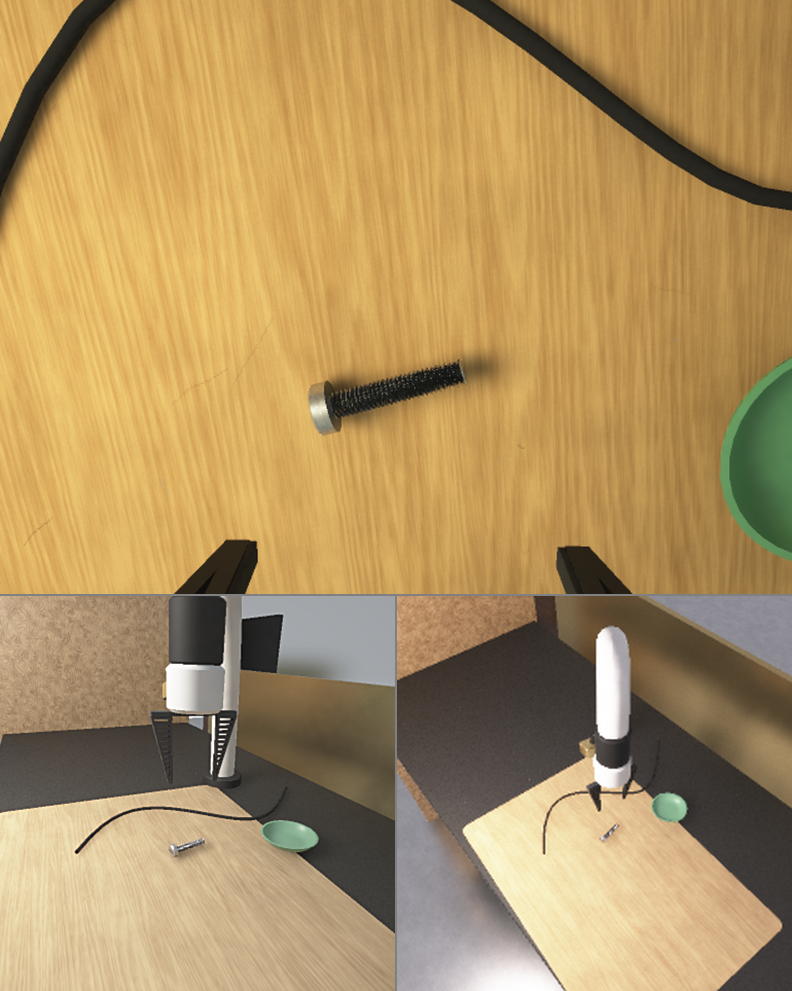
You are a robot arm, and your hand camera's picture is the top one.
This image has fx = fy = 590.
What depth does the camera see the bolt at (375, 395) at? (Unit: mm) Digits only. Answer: 208
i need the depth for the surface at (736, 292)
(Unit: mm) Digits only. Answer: 208
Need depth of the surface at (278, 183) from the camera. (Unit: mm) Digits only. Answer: 205
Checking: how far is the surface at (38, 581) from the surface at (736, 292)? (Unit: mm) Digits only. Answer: 299
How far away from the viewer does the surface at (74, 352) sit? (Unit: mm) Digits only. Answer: 222
